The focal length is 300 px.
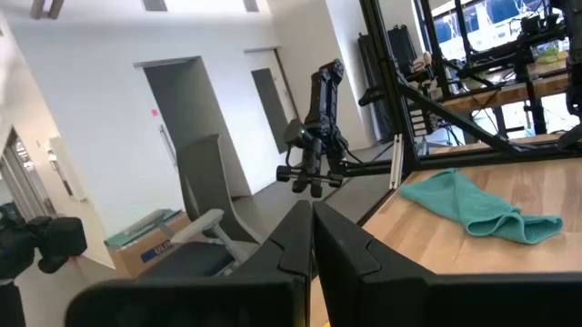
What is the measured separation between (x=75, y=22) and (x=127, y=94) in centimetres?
83.5

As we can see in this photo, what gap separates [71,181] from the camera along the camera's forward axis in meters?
3.02

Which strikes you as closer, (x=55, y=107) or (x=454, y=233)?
(x=454, y=233)

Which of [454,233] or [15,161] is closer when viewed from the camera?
[454,233]

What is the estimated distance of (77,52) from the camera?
299.4cm

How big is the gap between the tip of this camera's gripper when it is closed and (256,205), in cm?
374.4

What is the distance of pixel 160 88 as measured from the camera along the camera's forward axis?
369.7cm

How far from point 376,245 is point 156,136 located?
12.293 ft

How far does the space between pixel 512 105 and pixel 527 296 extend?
5.835 feet

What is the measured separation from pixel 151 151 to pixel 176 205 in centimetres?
70.1

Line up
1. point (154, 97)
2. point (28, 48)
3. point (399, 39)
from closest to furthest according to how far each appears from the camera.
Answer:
1. point (28, 48)
2. point (154, 97)
3. point (399, 39)

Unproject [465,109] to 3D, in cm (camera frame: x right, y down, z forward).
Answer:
(94.1, -28.0, 157.4)

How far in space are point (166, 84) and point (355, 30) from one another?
3.04 meters

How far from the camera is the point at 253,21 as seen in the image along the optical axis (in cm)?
467.1

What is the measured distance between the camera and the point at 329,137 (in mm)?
922

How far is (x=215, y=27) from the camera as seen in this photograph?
4.15 metres

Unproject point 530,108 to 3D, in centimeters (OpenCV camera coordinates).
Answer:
(116.1, -25.6, 141.0)

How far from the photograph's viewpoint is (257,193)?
4.30 m

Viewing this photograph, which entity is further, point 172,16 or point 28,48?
point 172,16

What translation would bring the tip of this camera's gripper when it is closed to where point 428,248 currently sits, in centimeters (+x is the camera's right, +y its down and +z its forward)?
(20.1, 11.3, 33.9)

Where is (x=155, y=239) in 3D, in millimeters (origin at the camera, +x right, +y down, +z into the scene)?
(-1030, 600, 2277)

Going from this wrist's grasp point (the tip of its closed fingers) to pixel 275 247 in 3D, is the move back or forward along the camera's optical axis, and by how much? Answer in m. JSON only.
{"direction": "back", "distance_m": 0.040}

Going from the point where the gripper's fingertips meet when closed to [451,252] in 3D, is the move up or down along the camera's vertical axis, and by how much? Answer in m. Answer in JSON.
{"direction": "down", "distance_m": 0.112}

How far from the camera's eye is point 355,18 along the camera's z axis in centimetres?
480.3

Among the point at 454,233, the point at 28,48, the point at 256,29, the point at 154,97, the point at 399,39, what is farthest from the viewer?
the point at 256,29

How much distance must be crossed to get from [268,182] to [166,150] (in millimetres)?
1549

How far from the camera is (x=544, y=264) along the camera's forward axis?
347mm
